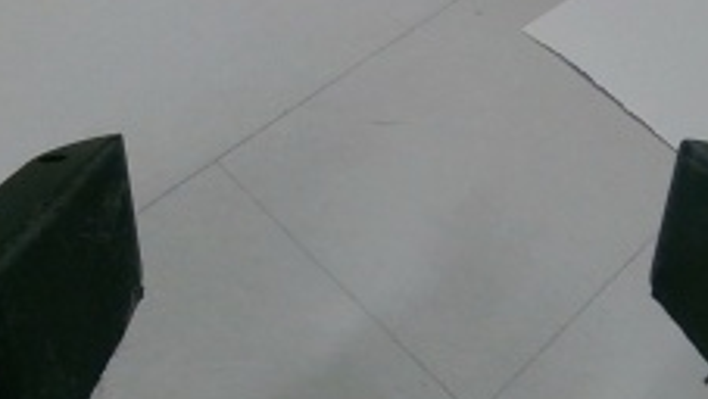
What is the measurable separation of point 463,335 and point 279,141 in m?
0.071

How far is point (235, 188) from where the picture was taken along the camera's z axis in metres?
0.175

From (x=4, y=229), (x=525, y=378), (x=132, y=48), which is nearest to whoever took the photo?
(x=4, y=229)

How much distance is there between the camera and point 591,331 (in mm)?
154

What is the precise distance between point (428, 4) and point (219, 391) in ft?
0.441

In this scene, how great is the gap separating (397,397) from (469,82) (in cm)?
9.5

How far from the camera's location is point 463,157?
0.596ft

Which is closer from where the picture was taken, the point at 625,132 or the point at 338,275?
the point at 338,275

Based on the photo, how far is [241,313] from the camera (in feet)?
0.509

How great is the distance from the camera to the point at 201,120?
187 millimetres

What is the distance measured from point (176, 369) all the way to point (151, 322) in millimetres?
13

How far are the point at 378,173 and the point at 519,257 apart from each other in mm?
42

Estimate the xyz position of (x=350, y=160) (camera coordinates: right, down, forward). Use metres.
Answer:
(-0.001, -0.010, 0.180)

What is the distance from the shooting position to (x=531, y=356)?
0.150 metres

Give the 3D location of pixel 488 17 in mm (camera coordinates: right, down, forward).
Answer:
(41, -56, 212)

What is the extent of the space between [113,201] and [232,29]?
12.5cm

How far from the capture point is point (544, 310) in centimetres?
15.7

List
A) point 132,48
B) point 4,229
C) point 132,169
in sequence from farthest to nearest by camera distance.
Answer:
point 132,48, point 132,169, point 4,229

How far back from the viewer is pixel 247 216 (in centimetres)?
17.0

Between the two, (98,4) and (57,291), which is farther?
(98,4)

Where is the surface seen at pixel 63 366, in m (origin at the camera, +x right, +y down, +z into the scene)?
(-0.034, 0.020, 0.078)

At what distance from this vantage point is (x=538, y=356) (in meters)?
0.150

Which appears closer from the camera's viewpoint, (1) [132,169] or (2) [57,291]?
(2) [57,291]
